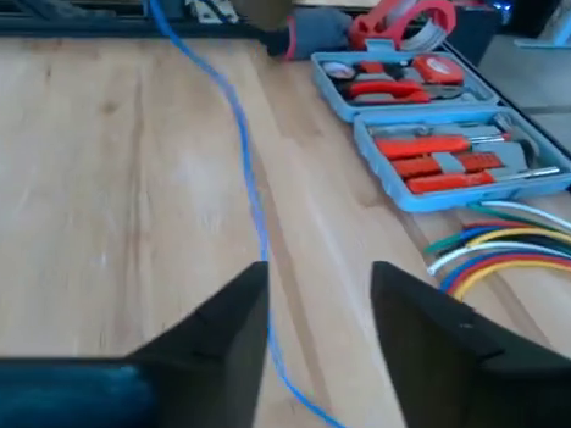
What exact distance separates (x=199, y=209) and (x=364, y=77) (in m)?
0.261

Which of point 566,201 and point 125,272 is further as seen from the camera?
point 566,201

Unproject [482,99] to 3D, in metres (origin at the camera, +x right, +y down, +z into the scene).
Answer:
(0.231, -0.135, 0.463)

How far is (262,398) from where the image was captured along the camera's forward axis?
22.8cm

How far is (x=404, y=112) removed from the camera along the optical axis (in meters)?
0.405

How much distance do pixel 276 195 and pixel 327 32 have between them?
269mm

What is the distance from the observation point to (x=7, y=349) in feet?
0.747

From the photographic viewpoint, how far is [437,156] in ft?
1.228

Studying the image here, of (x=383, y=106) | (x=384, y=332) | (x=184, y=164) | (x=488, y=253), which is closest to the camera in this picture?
(x=384, y=332)

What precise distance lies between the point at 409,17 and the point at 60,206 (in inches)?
18.07

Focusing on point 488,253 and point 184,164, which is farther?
point 184,164

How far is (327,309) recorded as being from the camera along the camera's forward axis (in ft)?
0.893

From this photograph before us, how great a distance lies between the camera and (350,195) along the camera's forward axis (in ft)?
1.150

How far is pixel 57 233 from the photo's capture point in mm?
285

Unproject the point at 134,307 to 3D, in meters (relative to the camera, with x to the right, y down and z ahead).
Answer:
(-0.098, 0.061, 0.255)

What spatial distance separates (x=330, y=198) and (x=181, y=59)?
26.9 centimetres

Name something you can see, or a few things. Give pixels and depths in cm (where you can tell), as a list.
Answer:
- very thin grey-blue wire (250, 190)
- table (171, 45): 48.9 cm

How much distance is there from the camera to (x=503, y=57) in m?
2.465
